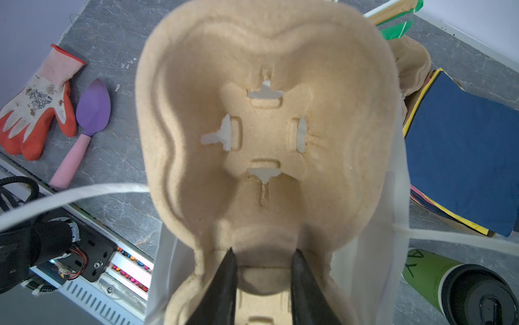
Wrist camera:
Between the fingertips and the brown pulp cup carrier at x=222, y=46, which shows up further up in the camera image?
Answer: the brown pulp cup carrier at x=222, y=46
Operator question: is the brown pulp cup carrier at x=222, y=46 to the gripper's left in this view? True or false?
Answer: true
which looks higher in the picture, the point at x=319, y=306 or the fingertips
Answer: the fingertips
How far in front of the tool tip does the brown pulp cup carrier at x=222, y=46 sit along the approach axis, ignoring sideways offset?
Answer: 17 millimeters
